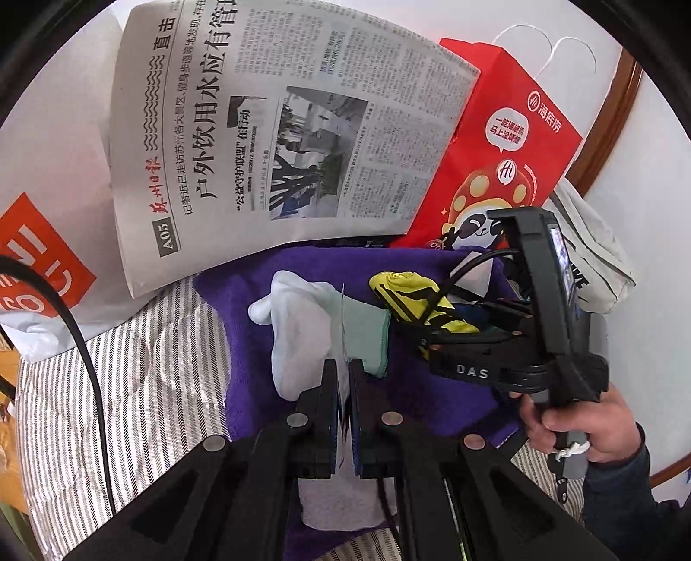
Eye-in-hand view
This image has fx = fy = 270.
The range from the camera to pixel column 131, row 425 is 12.9 centimeters.
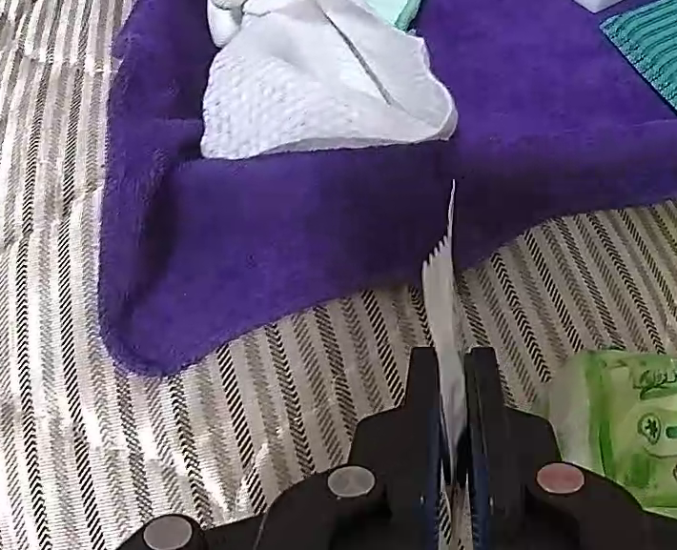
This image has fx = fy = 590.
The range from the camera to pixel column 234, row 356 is 16.9 centimeters.
